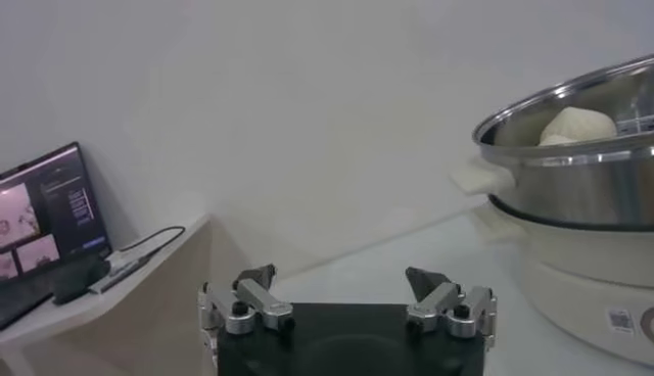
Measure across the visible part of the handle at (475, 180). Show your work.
Physical span: about 4.4 cm
Edge pixels: (460, 188), (502, 167)
Span in the image = sqrt((502 - 460)^2 + (188 - 167)^2) = 47 px
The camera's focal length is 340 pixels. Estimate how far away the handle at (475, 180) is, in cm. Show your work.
Distance = focal length * physical span / span in the image = 340 * 4.4 / 47 = 31.8 cm
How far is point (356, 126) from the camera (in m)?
0.661
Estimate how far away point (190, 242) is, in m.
0.745
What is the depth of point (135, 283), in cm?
46.1
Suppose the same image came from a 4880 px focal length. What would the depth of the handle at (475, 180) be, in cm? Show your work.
Distance = focal length * physical span / span in the image = 4880 * 4.4 / 47 = 456.9 cm
